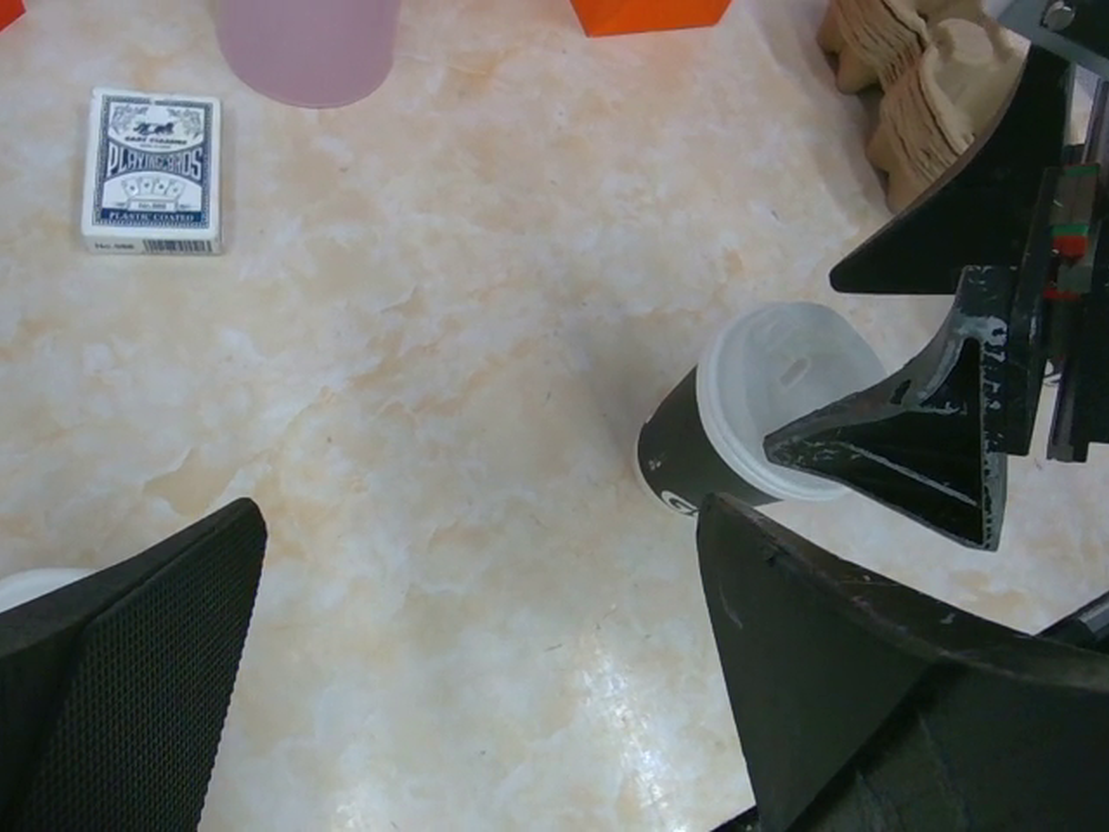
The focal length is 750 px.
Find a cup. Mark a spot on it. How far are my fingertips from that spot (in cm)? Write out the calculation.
Where the fingertips would meet: pixel (480, 513), depth ≈ 14.9 cm
Cup: pixel (307, 47), depth ≈ 40.6 cm
Forward = object depth − fingertip depth = 40.6 − 14.9 = 25.7 cm
Right of the fingertips ≈ -9.4 cm
Down from the fingertips ≈ -22.0 cm
Distance = √(forward² + right² + down²) = √(25.7² + (-9.4)² + (-22.0)²) = 35.1 cm
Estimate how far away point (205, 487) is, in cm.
35.7
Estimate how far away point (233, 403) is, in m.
0.374
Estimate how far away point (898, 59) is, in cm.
50.3
